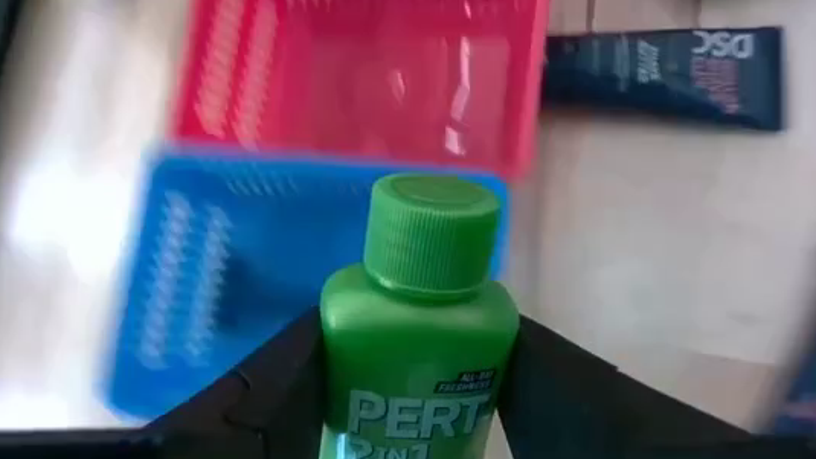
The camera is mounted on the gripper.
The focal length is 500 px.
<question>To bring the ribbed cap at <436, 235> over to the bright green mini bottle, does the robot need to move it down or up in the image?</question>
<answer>down</answer>
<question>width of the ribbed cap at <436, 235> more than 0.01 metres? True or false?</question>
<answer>true</answer>
